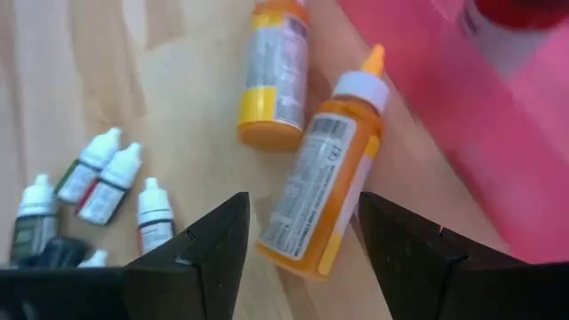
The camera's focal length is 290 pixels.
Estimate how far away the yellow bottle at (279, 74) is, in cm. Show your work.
Physical size ~ 3.0 cm
Opposite edges: (248, 72), (307, 77)
Apparent size = sqrt((307 - 248)**2 + (77 - 72)**2) = 59 px
Depth = focal length * physical size / apparent size = 290 * 3.0 / 59 = 14.7 cm
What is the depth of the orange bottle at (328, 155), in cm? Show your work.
Physical size ~ 3.2 cm
Opposite edges: (302, 143), (368, 173)
Apparent size = sqrt((368 - 302)**2 + (173 - 143)**2) = 72 px
Depth = focal length * physical size / apparent size = 290 * 3.2 / 72 = 12.9 cm
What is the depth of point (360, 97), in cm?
13.3
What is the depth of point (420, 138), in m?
0.15
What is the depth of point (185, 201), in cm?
16.2
